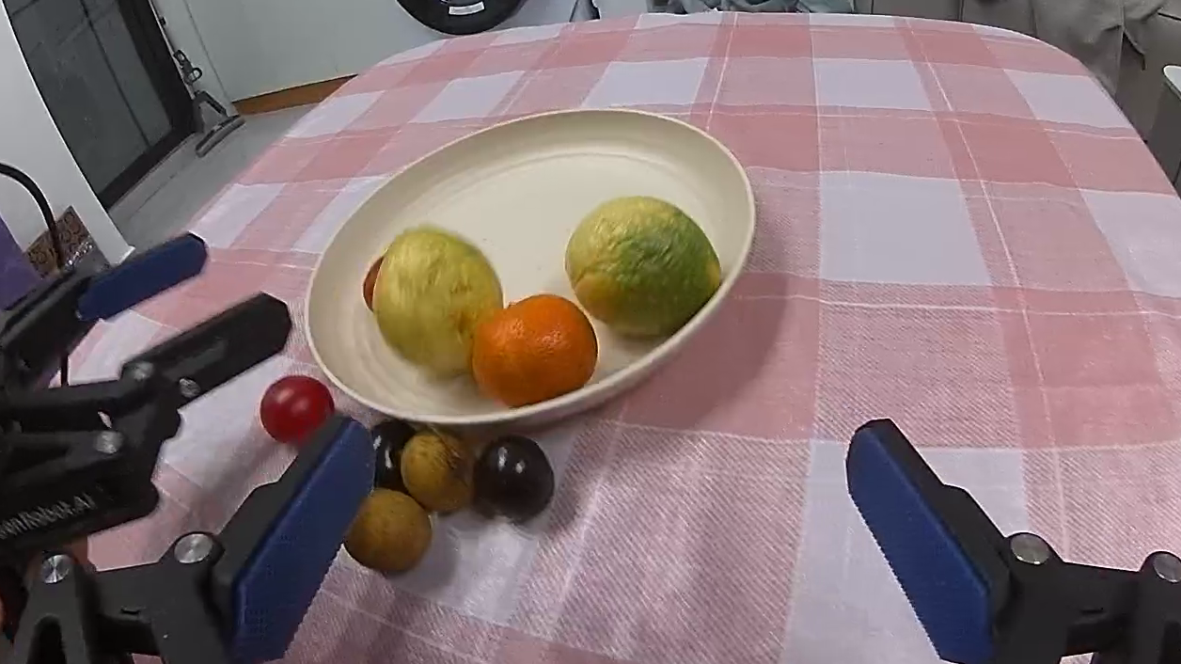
> Want the red tomato near x=299, y=403 farther from the image centre? Push it from which side, right or left?
Right.
> If this photo were printed and then turned round through a full circle, which side would the red tomato near x=299, y=403 be on, right or left?
Left.
